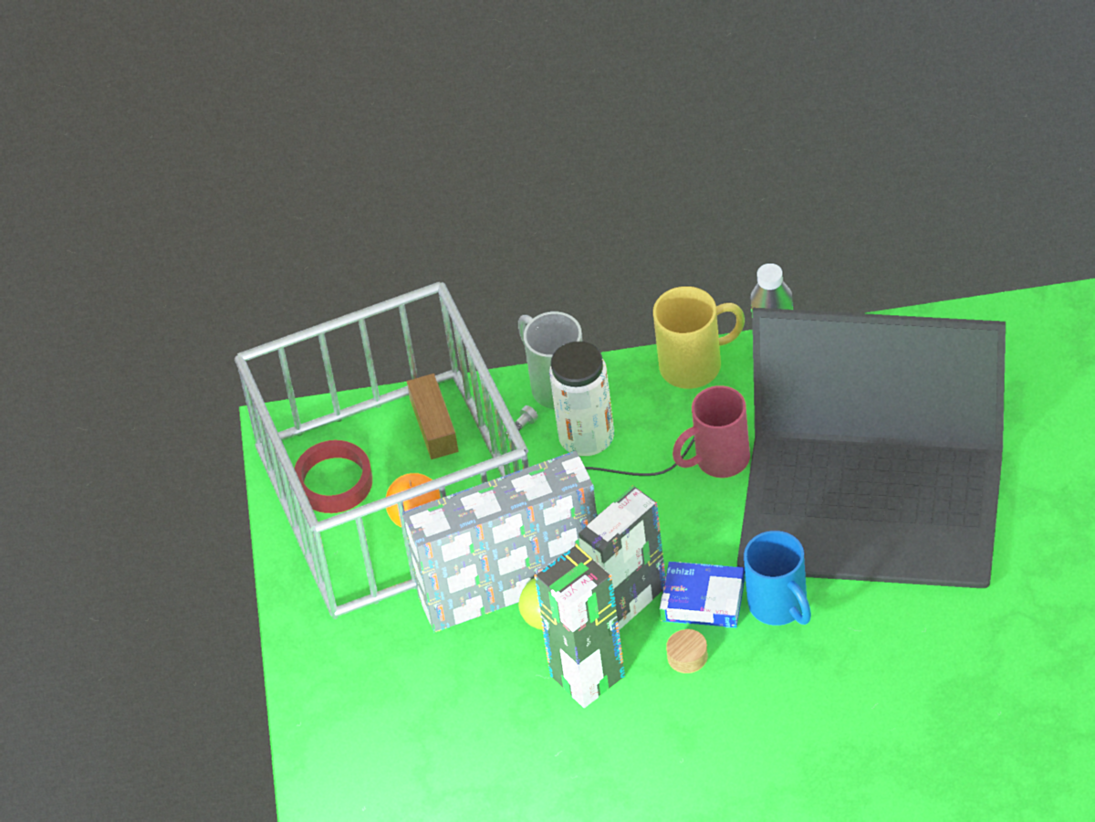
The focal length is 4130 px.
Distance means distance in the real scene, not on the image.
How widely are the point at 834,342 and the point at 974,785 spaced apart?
57.6 cm

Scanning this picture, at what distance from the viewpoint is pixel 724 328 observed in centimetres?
615.5

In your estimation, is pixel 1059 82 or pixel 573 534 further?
pixel 1059 82

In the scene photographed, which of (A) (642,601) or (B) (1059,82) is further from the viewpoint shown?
(B) (1059,82)

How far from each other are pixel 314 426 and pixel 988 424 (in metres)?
0.835

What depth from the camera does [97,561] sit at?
19.658 feet

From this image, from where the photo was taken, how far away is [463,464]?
16.687 ft

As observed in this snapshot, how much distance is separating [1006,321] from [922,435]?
0.193 meters

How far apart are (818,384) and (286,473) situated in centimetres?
65.6

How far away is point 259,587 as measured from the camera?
4997 mm

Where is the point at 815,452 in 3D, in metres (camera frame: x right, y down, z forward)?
(0.326, 0.051, 5.034)

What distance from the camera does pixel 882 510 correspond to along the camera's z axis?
4.971 m

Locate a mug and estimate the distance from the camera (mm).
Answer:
(691, 336), 5048 mm

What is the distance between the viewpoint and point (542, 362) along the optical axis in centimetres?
505.6

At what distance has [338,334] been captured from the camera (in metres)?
6.215

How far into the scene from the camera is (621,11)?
6.576 metres

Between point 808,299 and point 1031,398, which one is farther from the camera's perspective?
point 808,299

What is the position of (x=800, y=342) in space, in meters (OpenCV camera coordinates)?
(0.305, -0.082, 4.966)
